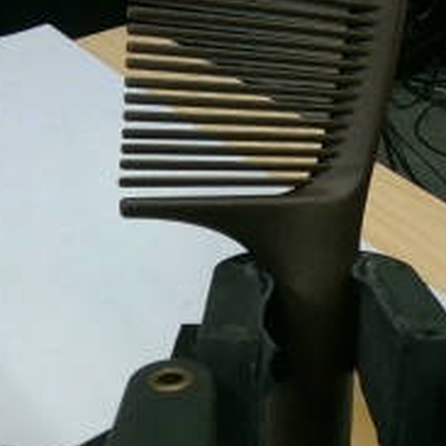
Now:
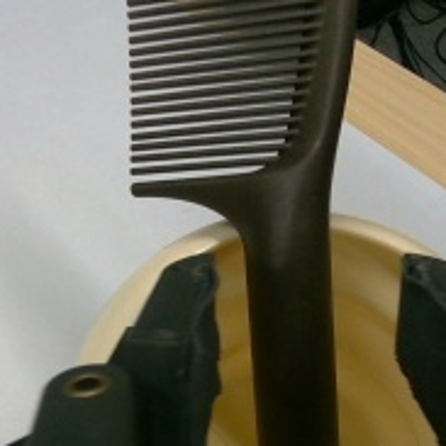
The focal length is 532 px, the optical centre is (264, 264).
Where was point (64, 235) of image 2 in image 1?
[75, 327]
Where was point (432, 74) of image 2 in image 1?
[413, 154]
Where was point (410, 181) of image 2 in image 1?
hidden
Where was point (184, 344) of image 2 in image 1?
on the gripper
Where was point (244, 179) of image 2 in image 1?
moved
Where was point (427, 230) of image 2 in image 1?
hidden
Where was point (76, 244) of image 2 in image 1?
[86, 337]
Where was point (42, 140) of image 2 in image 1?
[55, 238]
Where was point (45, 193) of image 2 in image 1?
[57, 288]
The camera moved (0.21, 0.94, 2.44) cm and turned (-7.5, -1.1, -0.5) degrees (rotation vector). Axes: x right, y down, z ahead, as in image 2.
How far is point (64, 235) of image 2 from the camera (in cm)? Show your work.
Same point in image 1: (75, 327)
Lens distortion: small
Without the rotation = (75, 327) rotated by (7.5, 1.1, 0.5) degrees = (87, 255)
Disparity in x = 87 - 64 = 23 px
Pixels from centre = 87 - 264 = -177 px
Depth = (focal length * move right - pixels from centre * move ahead) / disparity = (532 * 0.21 - (-177) * 2.44) / 23 = (111.72 - (-431.88)) / 23 = 543.6 / 23 = 23.6 cm
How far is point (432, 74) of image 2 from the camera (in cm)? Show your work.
Same point in image 1: (413, 154)
Lens distortion: small
Without the rotation = (413, 154) rotated by (7.5, 1.1, 0.5) degrees = (431, 79)
Disparity in y = 79 - 74 = 5 px, too small to triangulate
Depth by eye ~ 145.3 cm
